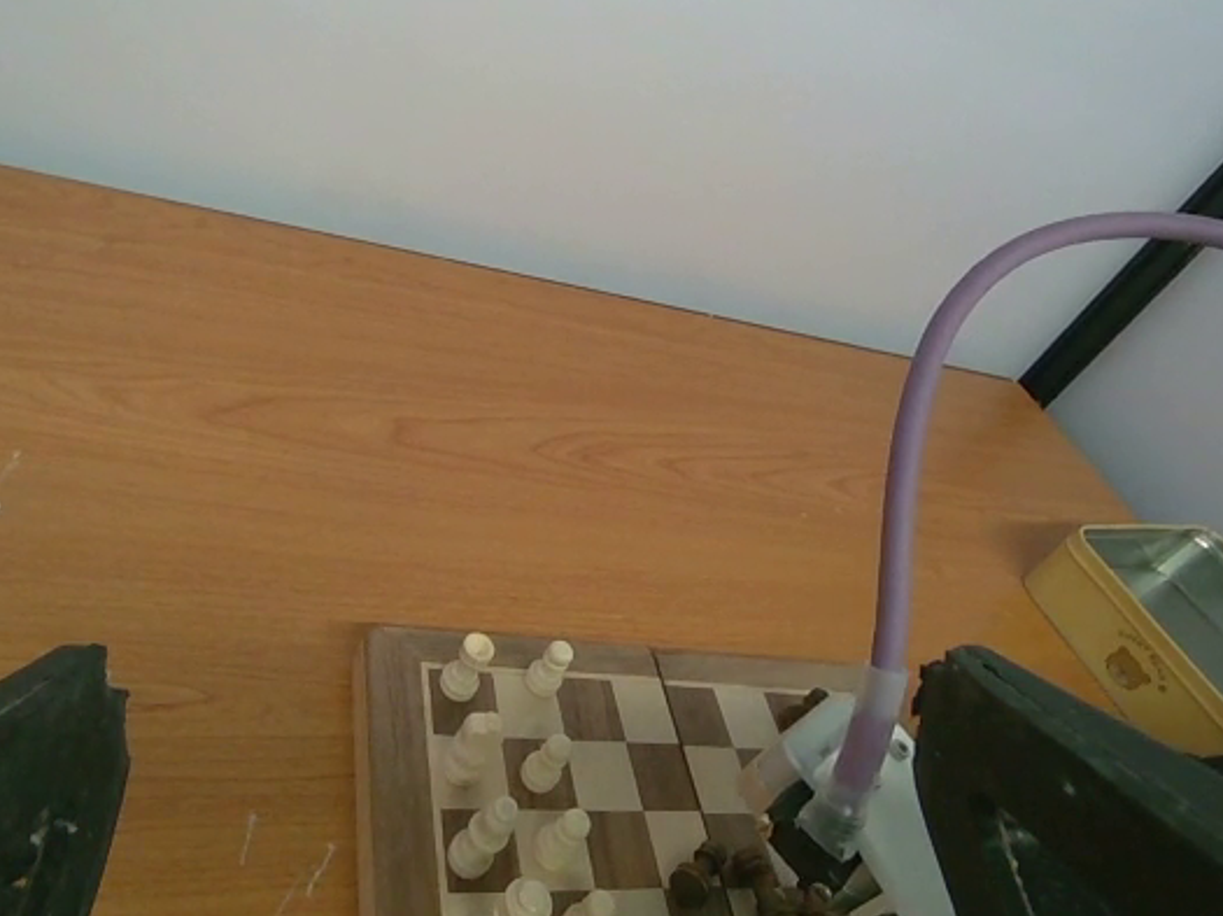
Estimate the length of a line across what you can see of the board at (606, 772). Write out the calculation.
True size ≈ 11.1 cm
Endpoints: (606, 644), (606, 889)
Size in the image = 889 - 644 = 245 px
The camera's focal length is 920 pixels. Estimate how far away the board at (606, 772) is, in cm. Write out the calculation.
Depth = focal length · true size / size in the image = 920 · 11.1 / 245 = 41.7 cm
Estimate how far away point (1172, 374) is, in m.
0.856
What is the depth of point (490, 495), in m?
0.528
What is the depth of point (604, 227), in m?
0.754
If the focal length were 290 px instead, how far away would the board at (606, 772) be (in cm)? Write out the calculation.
Depth = focal length · true size / size in the image = 290 · 11.1 / 245 = 13.1 cm
